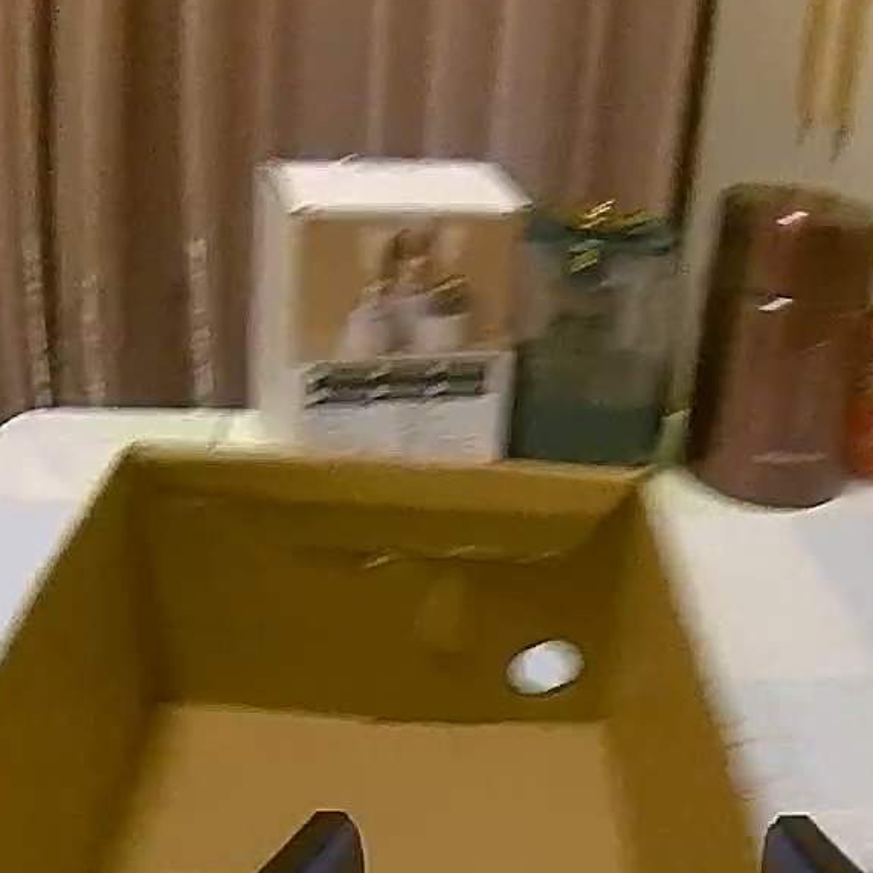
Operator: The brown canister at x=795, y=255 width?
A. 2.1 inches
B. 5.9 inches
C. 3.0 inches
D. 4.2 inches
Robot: D.
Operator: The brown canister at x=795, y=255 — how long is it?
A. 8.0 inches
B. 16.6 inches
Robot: A.
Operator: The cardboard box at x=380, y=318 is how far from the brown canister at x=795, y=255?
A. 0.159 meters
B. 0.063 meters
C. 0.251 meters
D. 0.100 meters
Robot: C.
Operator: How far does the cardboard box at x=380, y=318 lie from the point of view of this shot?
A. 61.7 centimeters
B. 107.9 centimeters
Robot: A.
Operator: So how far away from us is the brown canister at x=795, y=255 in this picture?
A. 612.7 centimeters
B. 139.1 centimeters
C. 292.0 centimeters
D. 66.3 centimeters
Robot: D.
